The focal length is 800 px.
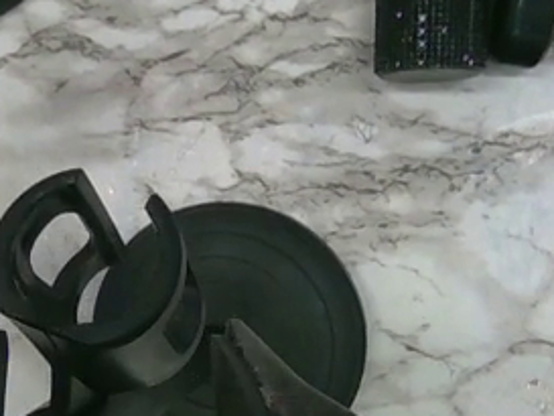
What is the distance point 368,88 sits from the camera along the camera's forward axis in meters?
0.328

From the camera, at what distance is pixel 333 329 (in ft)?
1.046

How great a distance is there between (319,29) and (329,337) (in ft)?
0.405

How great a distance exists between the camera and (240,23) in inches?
13.17

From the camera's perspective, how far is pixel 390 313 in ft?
1.070

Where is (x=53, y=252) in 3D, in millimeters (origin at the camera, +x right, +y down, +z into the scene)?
(-99, 20, 344)

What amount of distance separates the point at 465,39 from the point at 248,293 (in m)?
0.123

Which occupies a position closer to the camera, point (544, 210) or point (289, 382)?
point (289, 382)

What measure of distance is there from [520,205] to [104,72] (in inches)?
6.97

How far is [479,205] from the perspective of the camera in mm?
322

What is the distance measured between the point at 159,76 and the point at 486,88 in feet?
0.427

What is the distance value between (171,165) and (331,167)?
0.067 metres

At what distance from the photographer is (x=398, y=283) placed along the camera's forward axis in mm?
326

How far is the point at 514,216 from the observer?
0.321 metres

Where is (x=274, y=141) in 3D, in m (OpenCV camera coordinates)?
(-0.002, -0.027, 0.332)

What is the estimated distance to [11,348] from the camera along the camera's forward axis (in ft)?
1.136

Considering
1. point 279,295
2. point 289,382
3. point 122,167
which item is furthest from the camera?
point 122,167

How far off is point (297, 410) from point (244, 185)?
0.238m

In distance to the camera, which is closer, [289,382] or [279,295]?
[289,382]

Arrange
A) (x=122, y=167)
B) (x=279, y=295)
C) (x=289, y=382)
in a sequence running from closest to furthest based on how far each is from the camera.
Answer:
1. (x=289, y=382)
2. (x=279, y=295)
3. (x=122, y=167)

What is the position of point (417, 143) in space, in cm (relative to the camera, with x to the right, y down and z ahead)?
(5.3, -2.5, 32.6)

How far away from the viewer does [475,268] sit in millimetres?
322

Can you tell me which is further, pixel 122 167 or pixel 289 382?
pixel 122 167
